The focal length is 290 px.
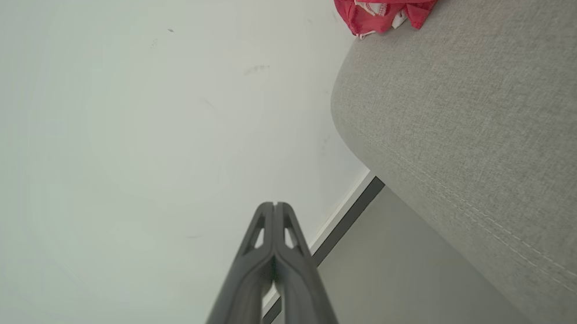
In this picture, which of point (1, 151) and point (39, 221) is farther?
point (39, 221)

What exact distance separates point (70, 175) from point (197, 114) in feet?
0.933

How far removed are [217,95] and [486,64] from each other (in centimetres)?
45.5

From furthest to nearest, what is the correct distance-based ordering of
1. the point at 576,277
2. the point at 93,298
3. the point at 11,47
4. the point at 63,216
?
the point at 93,298, the point at 63,216, the point at 11,47, the point at 576,277

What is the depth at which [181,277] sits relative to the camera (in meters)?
0.738

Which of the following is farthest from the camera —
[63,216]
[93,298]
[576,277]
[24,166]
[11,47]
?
[93,298]

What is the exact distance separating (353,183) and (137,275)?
580 millimetres

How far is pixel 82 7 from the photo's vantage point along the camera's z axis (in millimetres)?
459

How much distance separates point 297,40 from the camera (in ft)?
1.781

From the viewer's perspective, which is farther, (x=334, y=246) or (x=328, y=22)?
(x=334, y=246)

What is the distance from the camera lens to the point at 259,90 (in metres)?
0.573

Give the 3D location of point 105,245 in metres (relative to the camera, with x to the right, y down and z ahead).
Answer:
(-0.418, 0.191, 0.630)

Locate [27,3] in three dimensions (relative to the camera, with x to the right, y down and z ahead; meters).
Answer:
(-0.410, -0.249, 0.420)

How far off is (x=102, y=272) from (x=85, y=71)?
0.460 m

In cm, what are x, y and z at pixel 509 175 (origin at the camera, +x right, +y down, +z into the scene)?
(14.1, 0.9, 18.6)

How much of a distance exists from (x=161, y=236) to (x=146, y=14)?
489 mm

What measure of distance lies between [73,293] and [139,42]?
60.2cm

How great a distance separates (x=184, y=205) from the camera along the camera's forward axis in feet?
2.174

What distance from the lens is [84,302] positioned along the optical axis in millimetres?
669

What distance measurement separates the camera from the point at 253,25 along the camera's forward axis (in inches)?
20.47

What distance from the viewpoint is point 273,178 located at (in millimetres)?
667

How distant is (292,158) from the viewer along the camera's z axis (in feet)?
2.139

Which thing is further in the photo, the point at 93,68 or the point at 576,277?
the point at 93,68
